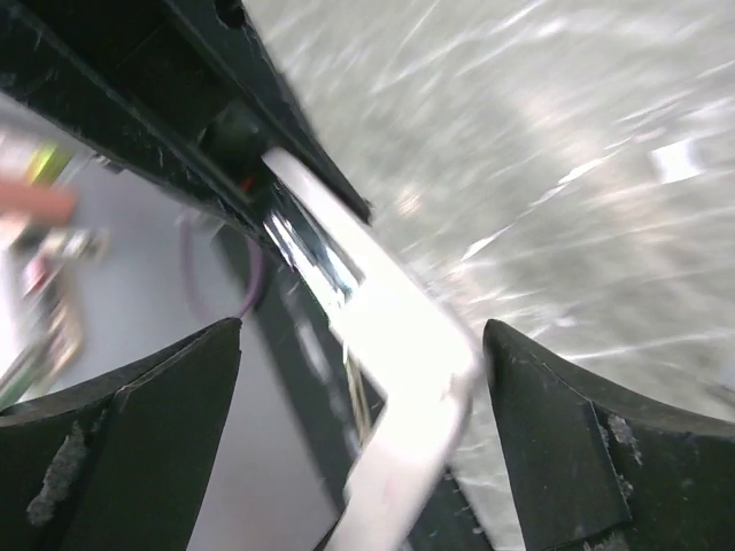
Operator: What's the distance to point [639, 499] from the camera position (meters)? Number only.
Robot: 0.060
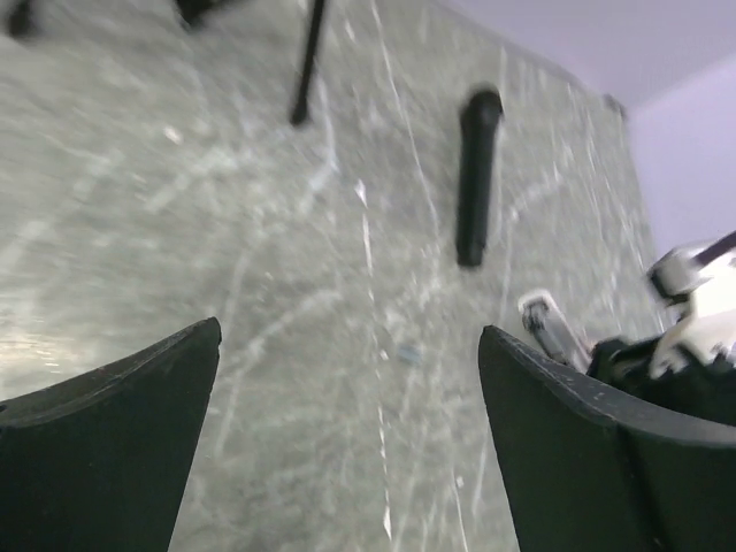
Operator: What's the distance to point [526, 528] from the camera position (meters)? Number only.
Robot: 0.105
